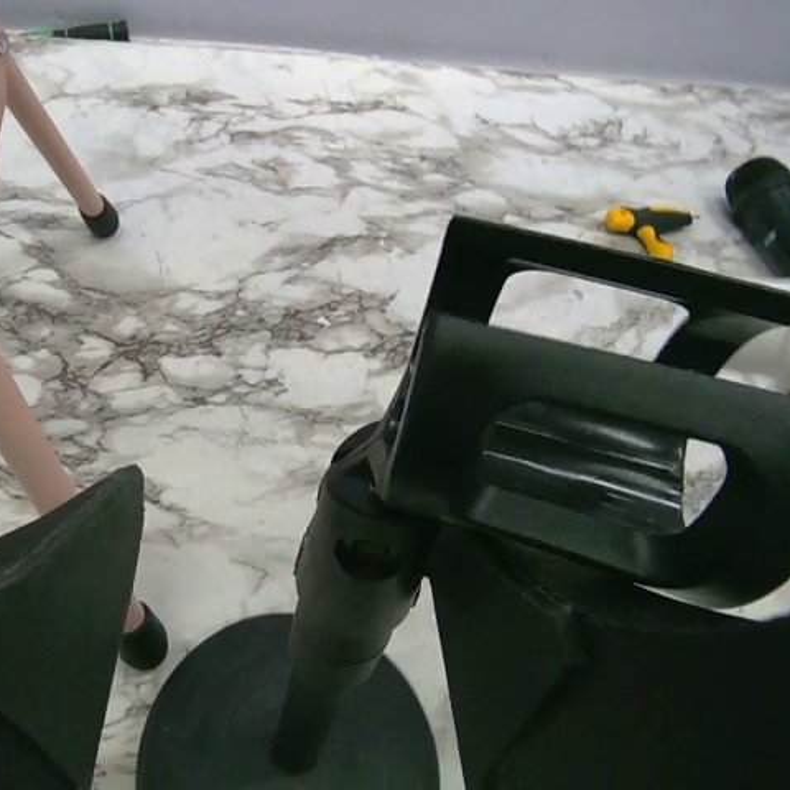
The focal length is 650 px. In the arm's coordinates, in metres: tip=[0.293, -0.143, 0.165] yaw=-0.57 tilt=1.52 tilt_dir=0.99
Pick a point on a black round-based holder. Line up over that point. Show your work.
Black round-based holder: at (519, 476)
Where the gripper would land: (235, 651)
Error right in the picture ≈ 0.028 m
Error up in the picture ≈ -0.026 m (measured parallel to the ground, though from here the point appears above the landing spot)
Picture right, in the arm's axes = (cos(yaw), sin(yaw)) = (cos(-0.57), sin(-0.57)) = (0.842, -0.540)
Picture up, in the arm's axes = (-sin(yaw), cos(yaw)) = (0.540, 0.842)
Move = error right × picture right + error up × picture up = 0.028 × (0.842, -0.540) + (-0.026) × (0.540, 0.842) = (0.010, -0.037) m
Target = tip + move = (0.293, -0.143) + (0.010, -0.037) = (0.303, -0.180) m
Length of the move = √(0.010² + (-0.037)²) = 0.038 m
Lined up before moving (within 0.02 m)? 0.038 ≥ 0.02, so no
